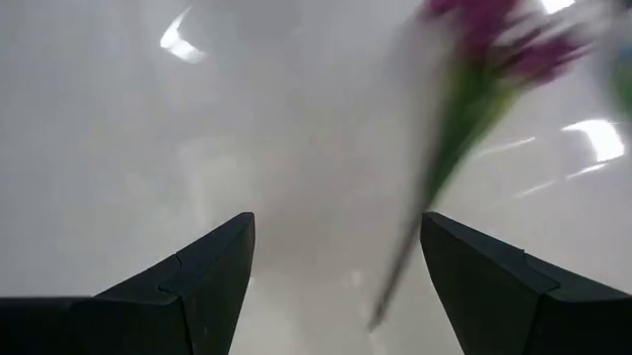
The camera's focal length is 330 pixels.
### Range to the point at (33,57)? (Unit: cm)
~26.1 centimetres

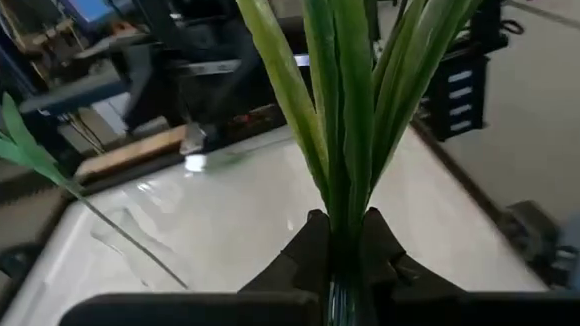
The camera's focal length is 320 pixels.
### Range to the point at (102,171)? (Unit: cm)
~77.4 centimetres

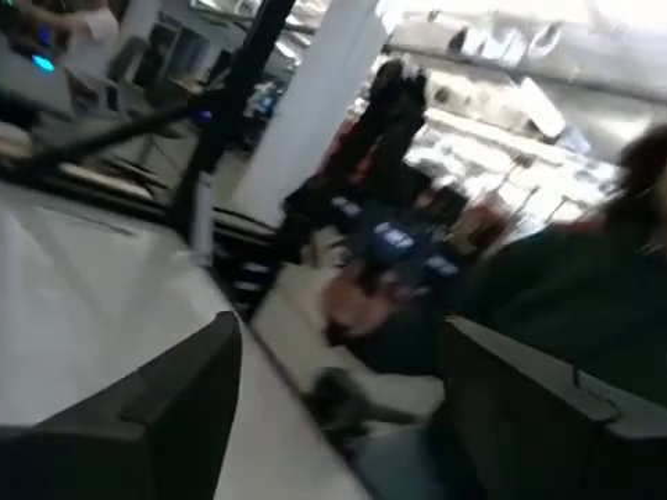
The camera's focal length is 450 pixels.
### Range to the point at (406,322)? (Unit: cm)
~55.2 centimetres

